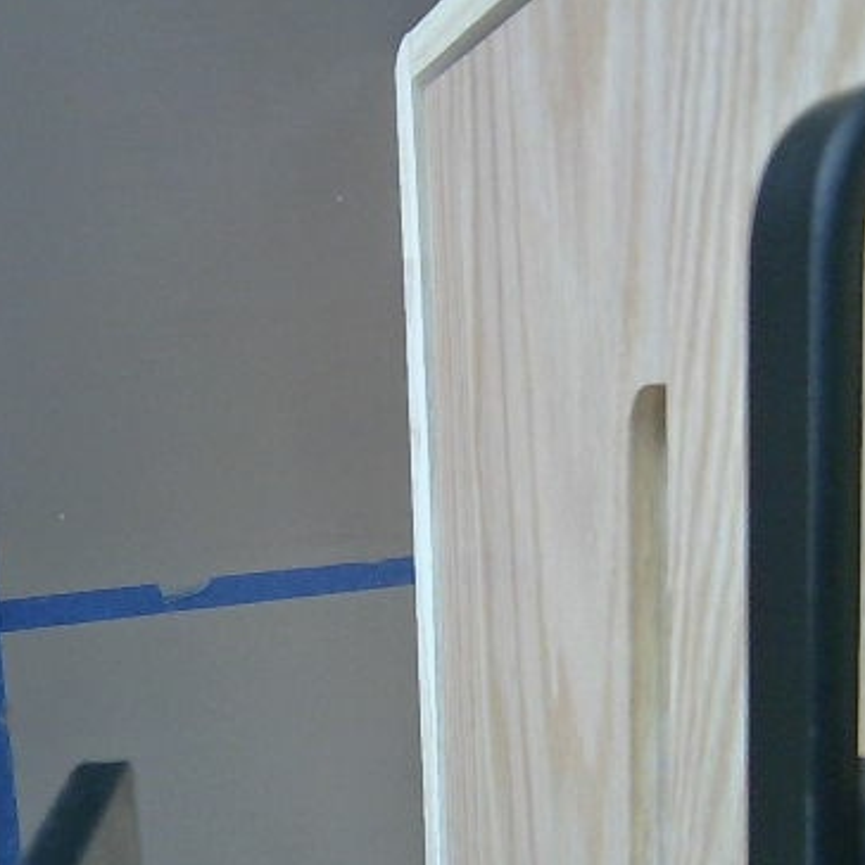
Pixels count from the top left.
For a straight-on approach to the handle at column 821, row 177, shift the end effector 37 mm to the right and 83 mm up.
